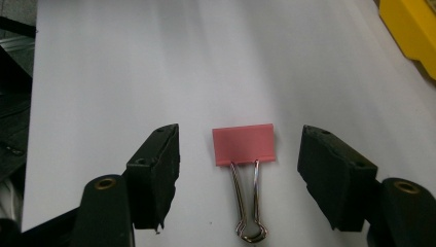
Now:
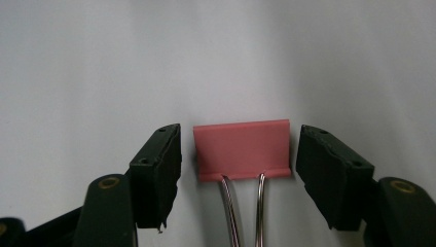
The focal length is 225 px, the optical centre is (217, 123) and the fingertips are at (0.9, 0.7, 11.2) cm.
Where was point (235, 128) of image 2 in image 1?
[238, 129]
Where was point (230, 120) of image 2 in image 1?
[234, 125]
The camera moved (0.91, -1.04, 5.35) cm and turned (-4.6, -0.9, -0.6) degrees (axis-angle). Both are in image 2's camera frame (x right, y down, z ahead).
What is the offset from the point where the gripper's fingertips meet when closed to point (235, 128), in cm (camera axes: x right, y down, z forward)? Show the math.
In image 1: (238, 129)
Lens distortion: small
Without the rotation = (238, 129) rotated by (4.6, 0.9, 0.6) degrees = (242, 111)
Parallax in y = 111 - 128 = -17 px
Pixels from centre = 111 - 123 = -12 px
Depth = (focal length · move down - pixels from centre · move ahead) / parallax = (225 · (-1.04) - (-12) · 5.35) / (-17) = (-234 - (-64.2)) / (-17) = -169.8 / (-17) = 10.0 cm
Right of the camera = (x - centre x) · depth / focal length = (235 - 217) · 10.0 / 225 = 0.8 cm
Down from the camera = (y - centre y) · depth / focal length = (128 - 123) · 10.0 / 225 = 0.2 cm
Offset = (right, down, depth) - fingertips = (0.8, 0.2, 10.0) - (0.9, 0.7, 11.2) = (-0.1, -0.5, -1.2) cm
Between the fingers? yes
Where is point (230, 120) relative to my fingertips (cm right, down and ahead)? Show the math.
In image 1: (234, 125)
Lens distortion: small
Without the rotation = (234, 125) rotated by (4.6, 0.9, 0.6) degrees = (238, 107)
Parallax in y = 107 - 120 = -13 px
Pixels from centre = 107 - 123 = -16 px
Depth = (focal length · move down - pixels from centre · move ahead) / parallax = (225 · (-1.04) - (-16) · 5.35) / (-13) = (-234 - (-85.6)) / (-13) = -148.4 / (-13) = 11.4 cm
Right of the camera = (x - centre x) · depth / focal length = (230 - 217) · 11.4 / 225 = 0.7 cm
Down from the camera = (y - centre y) · depth / focal length = (120 - 123) · 11.4 / 225 = -0.2 cm
Offset = (right, down, depth) - fingertips = (0.7, -0.2, 11.4) - (0.9, 0.7, 11.2) = (-0.2, -0.9, 0.2) cm
Between the fingers? yes
